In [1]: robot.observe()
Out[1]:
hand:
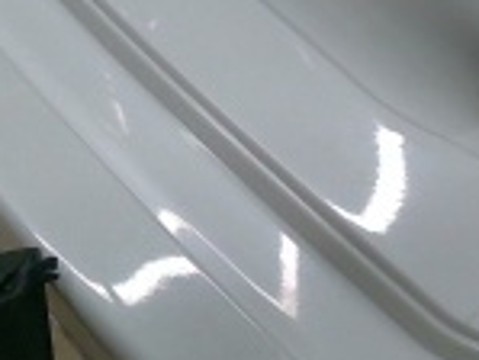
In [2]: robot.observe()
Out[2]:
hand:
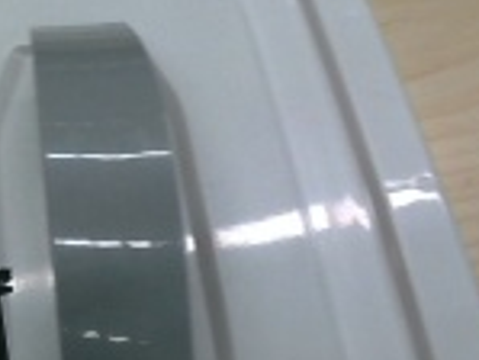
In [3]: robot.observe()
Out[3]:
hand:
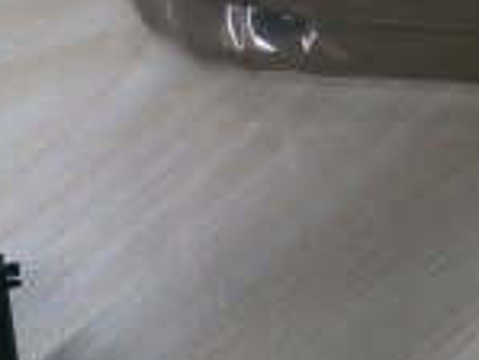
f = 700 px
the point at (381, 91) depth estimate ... 12.4 cm
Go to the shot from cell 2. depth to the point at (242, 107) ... 19.4 cm
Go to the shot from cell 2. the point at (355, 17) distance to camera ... 20.5 cm
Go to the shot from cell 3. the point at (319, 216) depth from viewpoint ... 11.2 cm
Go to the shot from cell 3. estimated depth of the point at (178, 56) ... 13.0 cm
